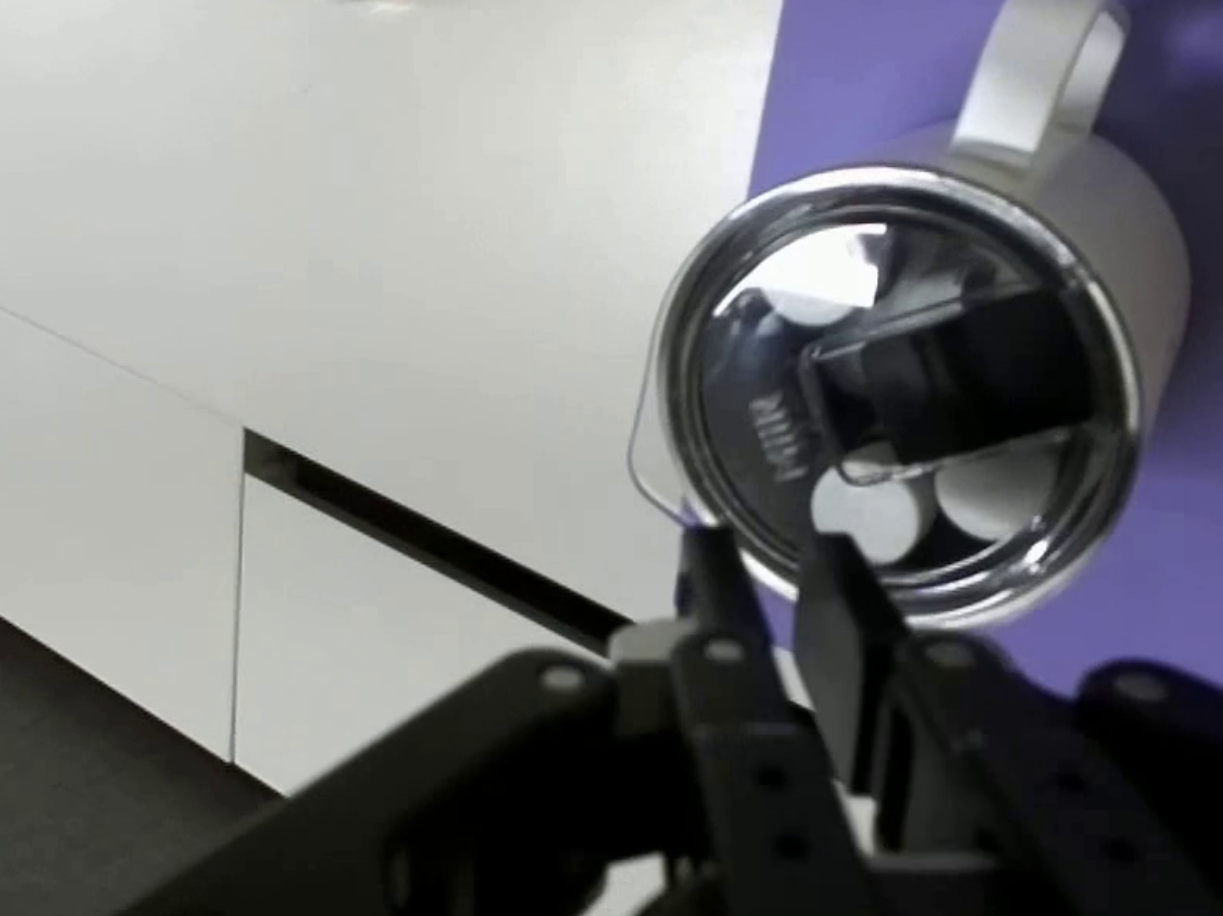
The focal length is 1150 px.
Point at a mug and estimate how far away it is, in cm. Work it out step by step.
Pixel: (923, 313)
Edges: (819, 172), (1108, 533)
Apparent size = √((1108 − 819)² + (533 − 172)²) = 462 px
Real size ≈ 7.5 cm
Depth = focal length × real size ÷ apparent size = 1150 × 7.5 ÷ 462 = 18.7 cm
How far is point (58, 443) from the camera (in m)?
0.510
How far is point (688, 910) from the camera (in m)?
0.090
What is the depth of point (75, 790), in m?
0.529
